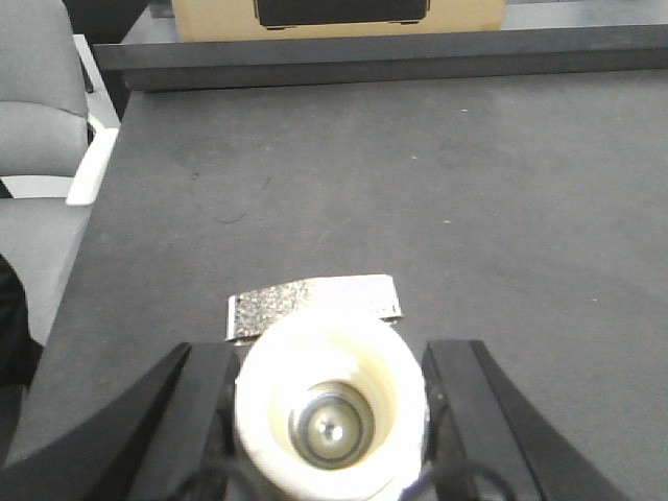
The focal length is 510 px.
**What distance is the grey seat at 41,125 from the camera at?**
about 101.0 cm

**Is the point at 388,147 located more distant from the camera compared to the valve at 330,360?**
yes

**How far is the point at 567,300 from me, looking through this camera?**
about 53.8 cm

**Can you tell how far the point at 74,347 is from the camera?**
about 51.0 cm

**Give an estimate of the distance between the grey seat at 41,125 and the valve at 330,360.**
about 106.6 cm

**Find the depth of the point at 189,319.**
about 52.7 cm

